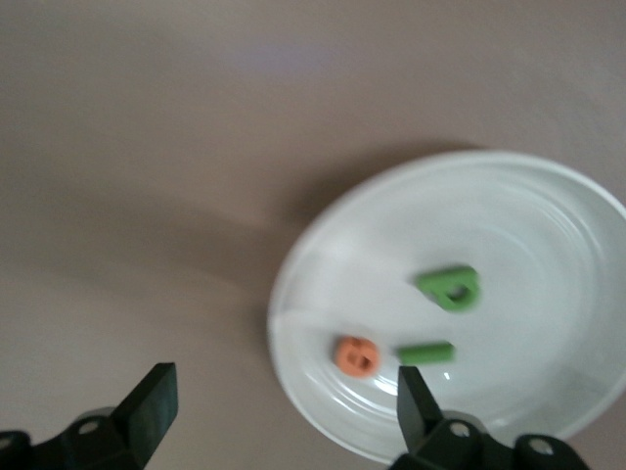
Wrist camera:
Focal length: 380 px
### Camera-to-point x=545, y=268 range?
20 cm

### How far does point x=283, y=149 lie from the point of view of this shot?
19 cm

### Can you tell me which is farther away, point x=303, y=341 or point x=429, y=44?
point x=303, y=341

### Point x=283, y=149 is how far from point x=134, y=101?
8 cm

